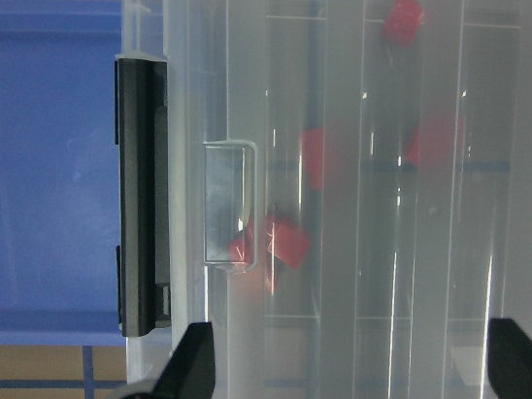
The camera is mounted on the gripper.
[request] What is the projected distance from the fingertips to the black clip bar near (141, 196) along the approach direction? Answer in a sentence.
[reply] Measured along the approach axis, the fingertips are short of the black clip bar near (141, 196) by 0.122 meters.
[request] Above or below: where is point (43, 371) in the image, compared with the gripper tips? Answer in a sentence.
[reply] In the image, point (43, 371) is below the gripper tips.
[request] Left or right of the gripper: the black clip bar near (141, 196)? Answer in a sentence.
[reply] Relative to my fingers, the black clip bar near (141, 196) is on my left.
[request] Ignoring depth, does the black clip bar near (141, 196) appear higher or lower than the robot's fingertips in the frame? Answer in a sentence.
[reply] The black clip bar near (141, 196) is higher in the frame.
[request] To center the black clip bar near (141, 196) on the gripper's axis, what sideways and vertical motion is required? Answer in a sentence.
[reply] To line the gripper up with the black clip bar near (141, 196) in its own frame, it should move 0.120 meters to the left and 0.026 meters up.
